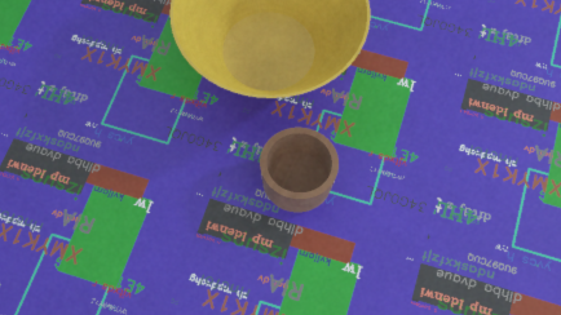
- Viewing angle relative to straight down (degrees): 25°
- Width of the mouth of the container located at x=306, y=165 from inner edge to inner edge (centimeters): 4.5 cm
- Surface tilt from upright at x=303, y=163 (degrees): 90°
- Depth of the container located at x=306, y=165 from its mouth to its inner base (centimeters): 2.7 cm
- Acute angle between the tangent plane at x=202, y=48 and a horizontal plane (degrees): 57°
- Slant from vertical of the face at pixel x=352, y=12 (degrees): 32°
